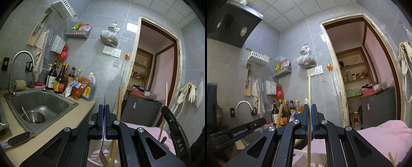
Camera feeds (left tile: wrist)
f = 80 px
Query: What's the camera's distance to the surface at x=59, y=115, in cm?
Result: about 30.8cm
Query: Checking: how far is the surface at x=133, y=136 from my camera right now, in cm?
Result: about 6.3cm
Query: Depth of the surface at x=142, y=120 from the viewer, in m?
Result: about 1.101m
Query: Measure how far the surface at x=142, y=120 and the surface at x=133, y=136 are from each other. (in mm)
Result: about 1322mm
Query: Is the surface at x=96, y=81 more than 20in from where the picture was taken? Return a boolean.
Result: true
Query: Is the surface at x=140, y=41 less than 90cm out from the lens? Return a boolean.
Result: false
